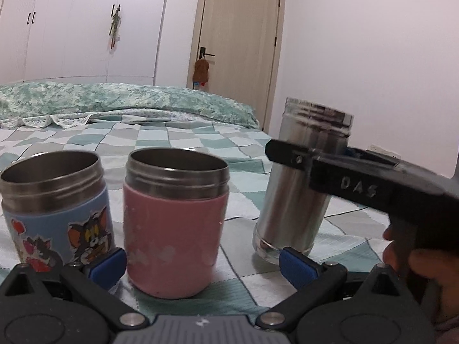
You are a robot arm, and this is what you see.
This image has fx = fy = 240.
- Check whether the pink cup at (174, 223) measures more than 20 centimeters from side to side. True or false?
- False
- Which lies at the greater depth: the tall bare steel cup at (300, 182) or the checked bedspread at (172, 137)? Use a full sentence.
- Between the tall bare steel cup at (300, 182) and the checked bedspread, the greater distance from the camera belongs to the checked bedspread.
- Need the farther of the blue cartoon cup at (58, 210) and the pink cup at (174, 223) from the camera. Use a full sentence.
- Comparing how far the blue cartoon cup at (58, 210) and the pink cup at (174, 223) are from the camera, the farther is the pink cup.
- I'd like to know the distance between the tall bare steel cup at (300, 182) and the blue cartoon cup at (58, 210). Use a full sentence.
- The straight-line distance between the tall bare steel cup at (300, 182) and the blue cartoon cup at (58, 210) is 16.5 centimeters.
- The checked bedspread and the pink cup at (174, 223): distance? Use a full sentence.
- The checked bedspread and the pink cup at (174, 223) are 63.3 centimeters apart.
